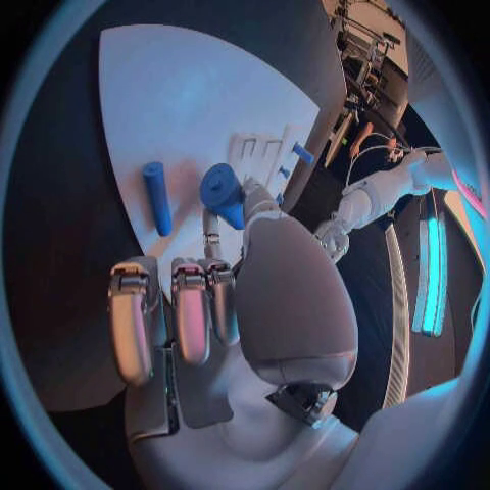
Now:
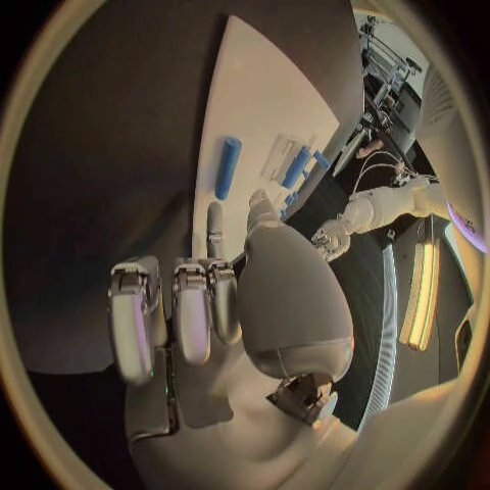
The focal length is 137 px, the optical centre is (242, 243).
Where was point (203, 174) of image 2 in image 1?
[135, 215]
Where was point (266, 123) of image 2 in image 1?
[206, 126]
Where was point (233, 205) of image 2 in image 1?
[194, 233]
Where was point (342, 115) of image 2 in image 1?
[323, 102]
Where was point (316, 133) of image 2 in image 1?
[291, 123]
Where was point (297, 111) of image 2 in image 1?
[253, 100]
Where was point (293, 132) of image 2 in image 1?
[255, 127]
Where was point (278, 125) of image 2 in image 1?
[226, 123]
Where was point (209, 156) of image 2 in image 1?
[135, 194]
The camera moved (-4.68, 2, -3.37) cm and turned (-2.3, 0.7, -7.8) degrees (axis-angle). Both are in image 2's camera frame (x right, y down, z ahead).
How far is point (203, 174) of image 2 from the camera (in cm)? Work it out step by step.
Same point in image 1: (135, 215)
Lens distortion: too large to triangulate
Estimated depth ≈ 12.2 cm
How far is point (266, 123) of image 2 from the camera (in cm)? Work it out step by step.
Same point in image 1: (206, 126)
Lens distortion: too large to triangulate
Estimated depth ≈ 12.6 cm
